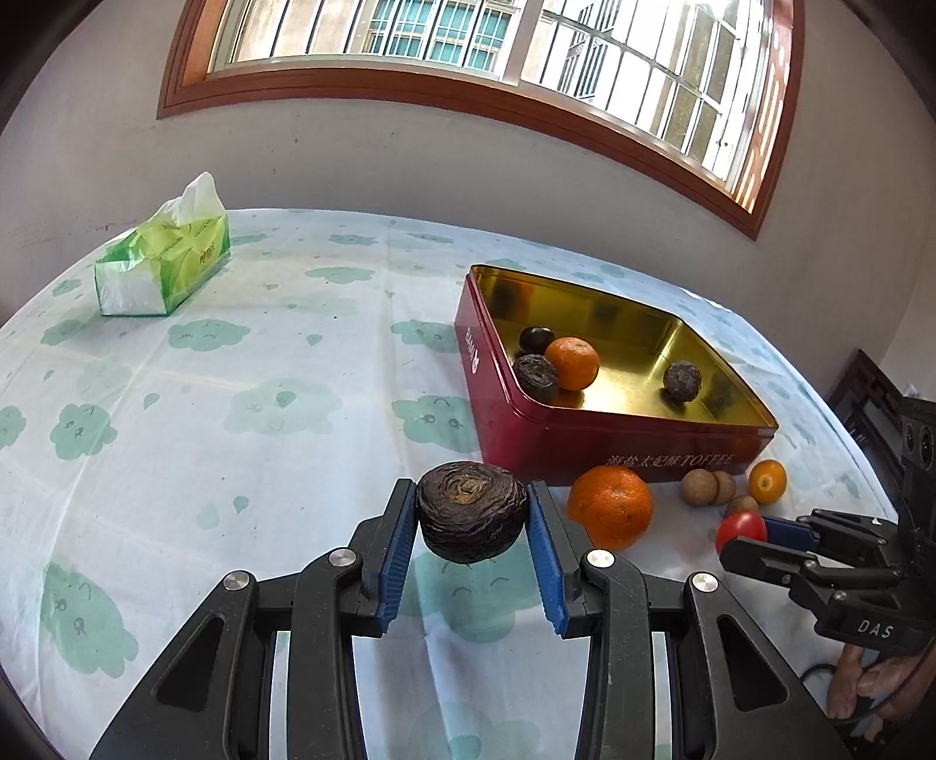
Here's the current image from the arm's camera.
If this photo were flipped upside down, would the small dark fruit at (536,338) appear below the dark wrinkled fruit at (471,511)?
Answer:
Yes.
If the rule is 'grab the dark wrinkled fruit at (471,511) unless it is closer to the camera than the small dark fruit at (536,338)', should the dark wrinkled fruit at (471,511) be grabbed?
Answer:
No.
If the camera pans left, will the red toffee tin at (613,444) drift toward the middle of the frame?
Answer:
No.
